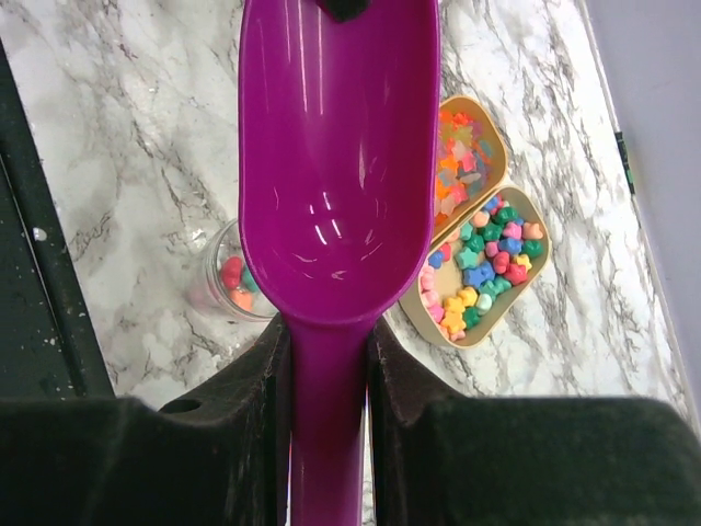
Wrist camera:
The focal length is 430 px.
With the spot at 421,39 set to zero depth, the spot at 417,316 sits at 283 millimetres.
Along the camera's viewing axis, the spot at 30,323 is 283 millimetres out.
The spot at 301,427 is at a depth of 123 millimetres.
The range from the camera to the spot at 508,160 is 519 millimetres.
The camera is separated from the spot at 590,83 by 621 millimetres.
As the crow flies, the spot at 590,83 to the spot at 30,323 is 724 millimetres.
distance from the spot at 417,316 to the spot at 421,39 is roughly 306 millimetres
